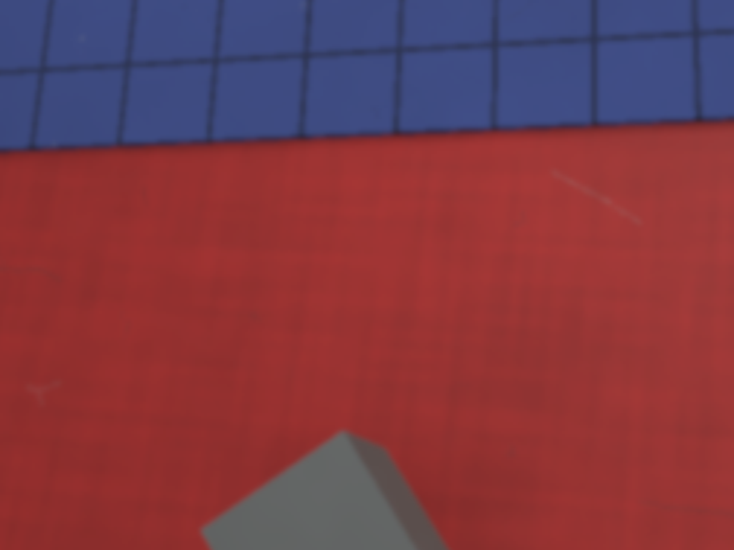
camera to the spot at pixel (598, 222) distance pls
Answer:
About 9.5 in from the camera.
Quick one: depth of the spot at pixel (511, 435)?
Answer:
Maybe 9.2 in.
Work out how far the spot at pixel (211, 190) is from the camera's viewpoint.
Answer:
Around 10.5 in.
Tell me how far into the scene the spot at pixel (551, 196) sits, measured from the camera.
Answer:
The depth is 9.6 in.
